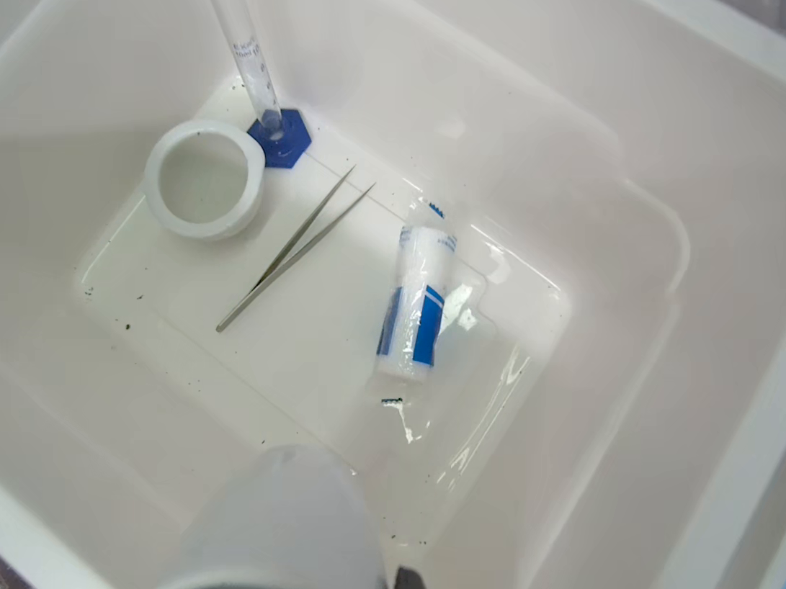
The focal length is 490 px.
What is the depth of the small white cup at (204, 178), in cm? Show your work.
Actual size ≈ 7.0 cm
Edges: (145, 167), (260, 190)
Size in the image = √((260 - 145)² + (190 - 167)²) = 117 px
Distance from the camera = focal length × actual size / size in the image = 490 × 7.0 / 117 = 29.3 cm
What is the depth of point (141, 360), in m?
0.301
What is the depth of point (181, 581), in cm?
7.3
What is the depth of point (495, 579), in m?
0.189
